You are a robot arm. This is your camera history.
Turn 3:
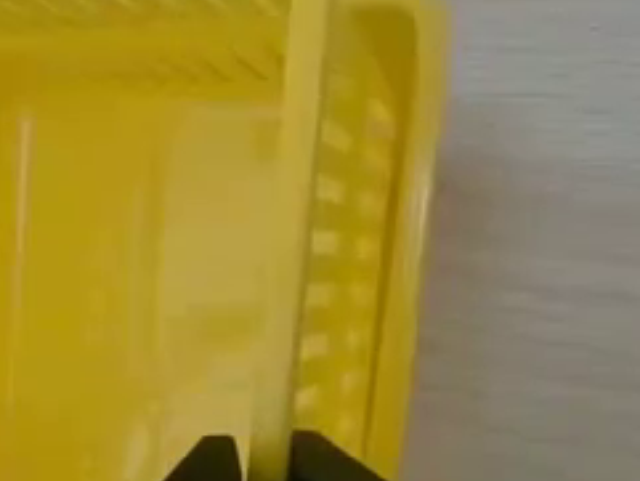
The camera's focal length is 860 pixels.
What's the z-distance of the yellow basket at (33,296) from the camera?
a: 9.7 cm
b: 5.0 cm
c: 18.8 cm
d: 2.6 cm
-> c
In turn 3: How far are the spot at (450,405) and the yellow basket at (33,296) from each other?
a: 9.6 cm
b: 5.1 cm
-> a
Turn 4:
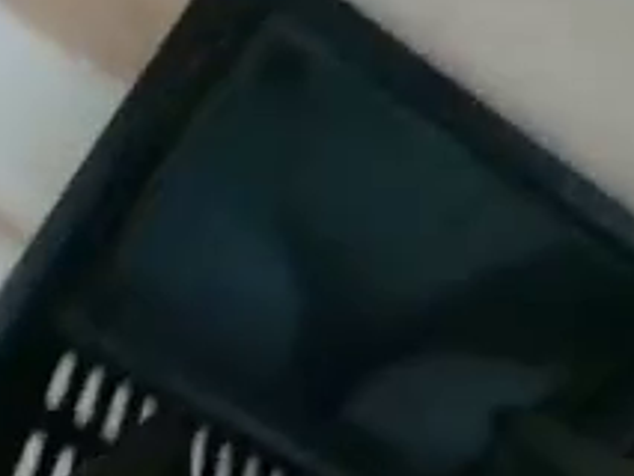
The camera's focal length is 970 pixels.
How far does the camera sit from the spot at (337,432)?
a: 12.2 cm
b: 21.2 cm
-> b
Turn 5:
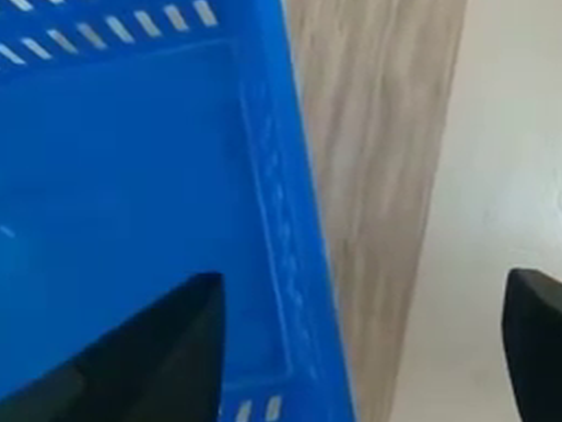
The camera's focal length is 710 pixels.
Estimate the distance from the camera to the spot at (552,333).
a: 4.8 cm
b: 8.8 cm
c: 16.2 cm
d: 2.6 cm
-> b
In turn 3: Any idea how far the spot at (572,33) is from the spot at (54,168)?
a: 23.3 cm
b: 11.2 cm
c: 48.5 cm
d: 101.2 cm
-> b
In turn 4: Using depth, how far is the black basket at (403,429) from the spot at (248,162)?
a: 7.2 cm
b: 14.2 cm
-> a
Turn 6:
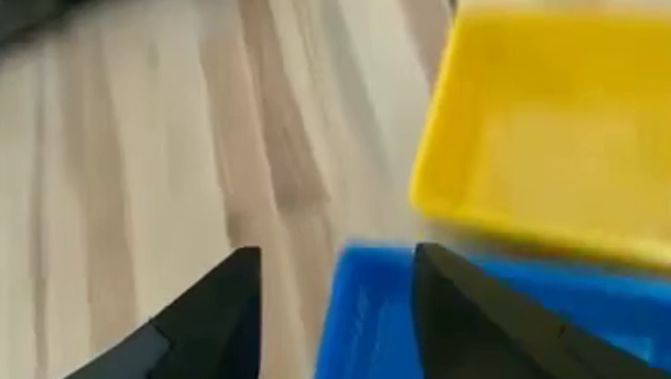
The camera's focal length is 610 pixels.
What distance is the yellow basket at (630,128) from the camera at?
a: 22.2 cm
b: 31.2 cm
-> b
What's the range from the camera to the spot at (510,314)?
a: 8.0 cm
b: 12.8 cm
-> a
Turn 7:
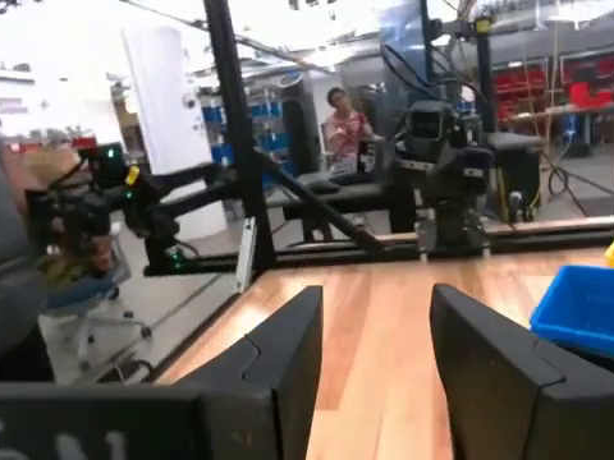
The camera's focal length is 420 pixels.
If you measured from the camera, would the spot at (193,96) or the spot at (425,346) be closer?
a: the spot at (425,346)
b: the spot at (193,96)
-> a
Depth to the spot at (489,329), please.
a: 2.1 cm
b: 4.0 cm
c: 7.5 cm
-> c
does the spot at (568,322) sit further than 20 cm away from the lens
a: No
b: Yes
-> b
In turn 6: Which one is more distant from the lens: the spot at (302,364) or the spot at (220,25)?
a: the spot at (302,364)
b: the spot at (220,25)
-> b
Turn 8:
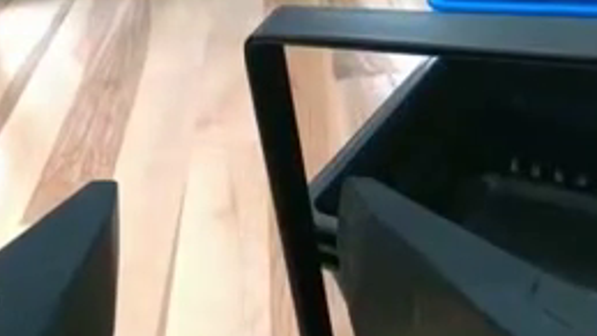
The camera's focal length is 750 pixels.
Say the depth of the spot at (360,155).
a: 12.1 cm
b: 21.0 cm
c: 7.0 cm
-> b
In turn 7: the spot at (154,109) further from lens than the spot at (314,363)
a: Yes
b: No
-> a
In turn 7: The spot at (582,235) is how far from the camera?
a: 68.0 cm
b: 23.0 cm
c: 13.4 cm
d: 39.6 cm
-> a
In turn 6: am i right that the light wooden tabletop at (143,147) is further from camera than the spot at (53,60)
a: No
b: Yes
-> a
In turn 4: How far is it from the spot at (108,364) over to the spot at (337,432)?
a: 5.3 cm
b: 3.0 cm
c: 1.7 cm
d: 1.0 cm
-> a
